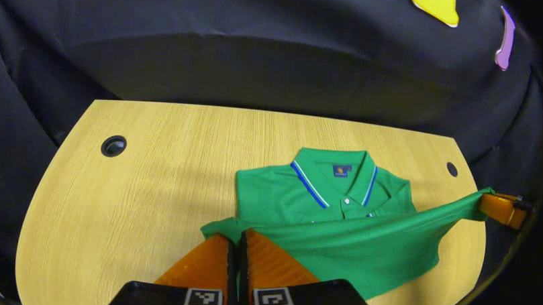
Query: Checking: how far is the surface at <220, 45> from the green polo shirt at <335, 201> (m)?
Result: Around 0.338 meters.
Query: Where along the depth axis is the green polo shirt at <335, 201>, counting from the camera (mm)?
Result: Around 318 millimeters.
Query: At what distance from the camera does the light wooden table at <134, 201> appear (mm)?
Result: Around 265 millimeters.
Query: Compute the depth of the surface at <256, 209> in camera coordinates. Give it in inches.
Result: Around 11.5 inches.
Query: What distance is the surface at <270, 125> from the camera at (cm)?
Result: Around 41.7 centimeters.
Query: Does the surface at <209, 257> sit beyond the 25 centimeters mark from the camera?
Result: No.
